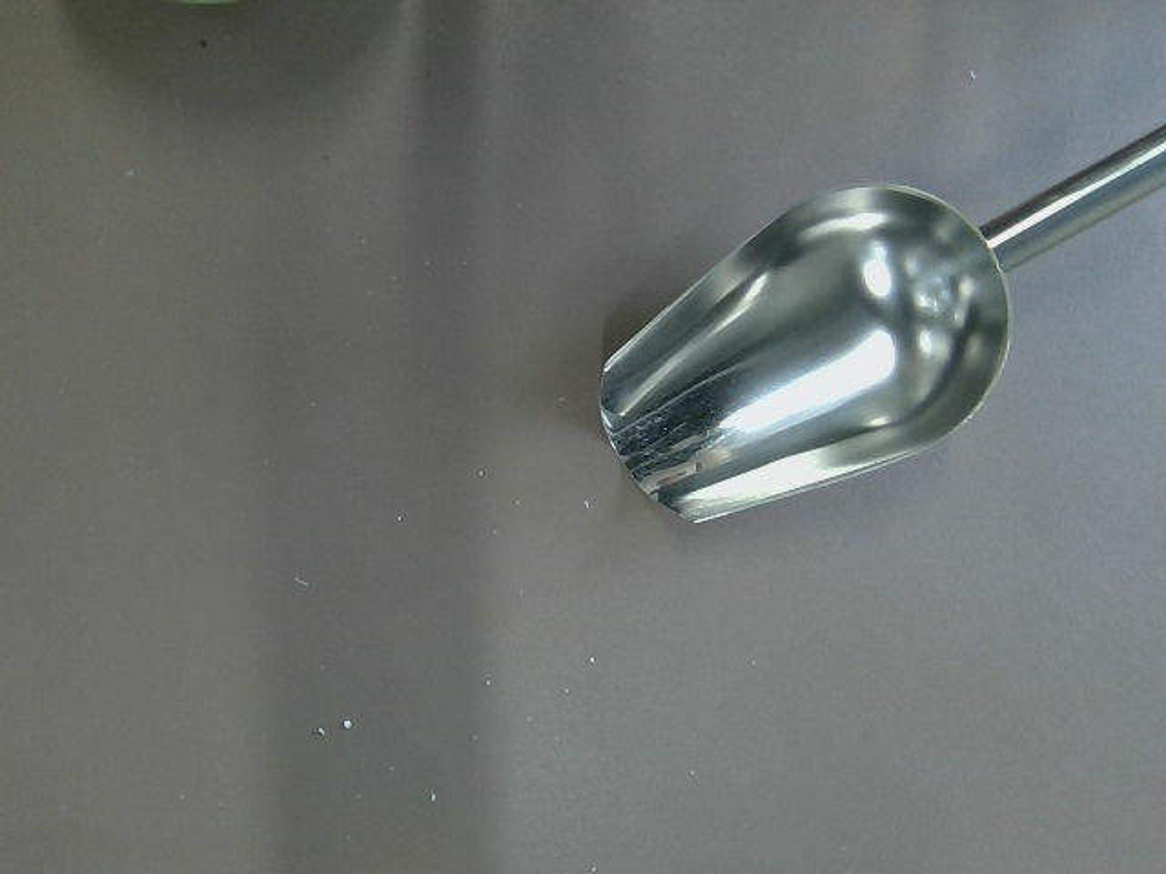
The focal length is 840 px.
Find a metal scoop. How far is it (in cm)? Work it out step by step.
Position in the image: (844, 337)
Endpoints: (855, 189), (938, 438)
Apparent size = sqrt((938 - 855)^2 + (438 - 189)^2) = 262 px
Physical size ≈ 9.2 cm
Depth = focal length * physical size / apparent size = 840 * 9.2 / 262 = 29.5 cm
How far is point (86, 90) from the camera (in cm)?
32.8
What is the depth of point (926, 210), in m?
0.289
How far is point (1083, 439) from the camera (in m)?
0.333
